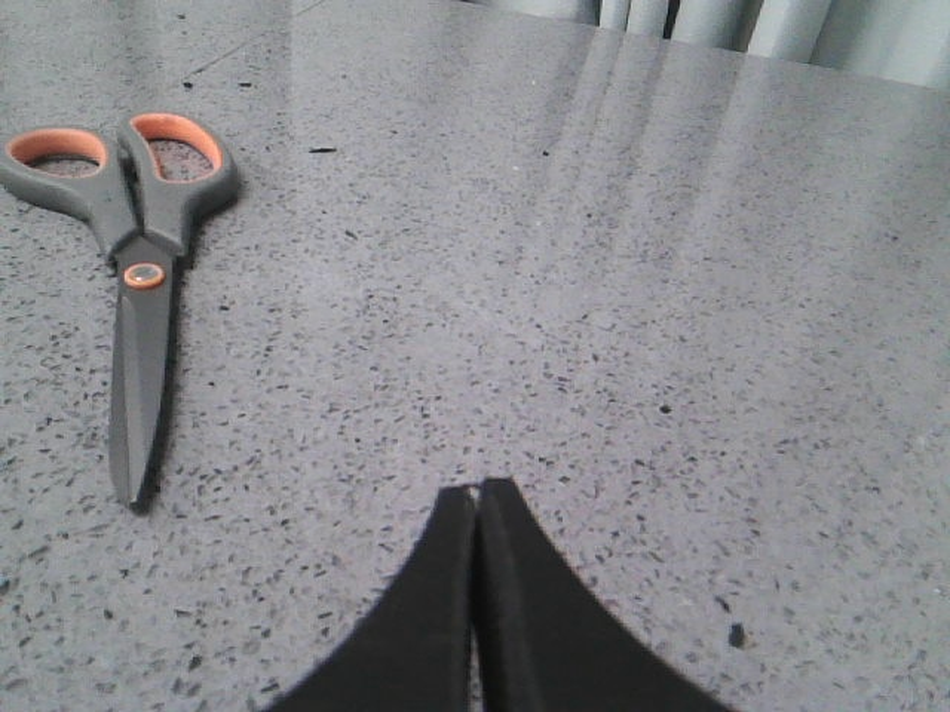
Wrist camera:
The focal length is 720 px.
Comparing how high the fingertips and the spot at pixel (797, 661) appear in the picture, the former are higher.
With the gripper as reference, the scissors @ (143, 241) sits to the left.
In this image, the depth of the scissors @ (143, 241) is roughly 230 mm.
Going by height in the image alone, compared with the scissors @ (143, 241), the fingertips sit lower.
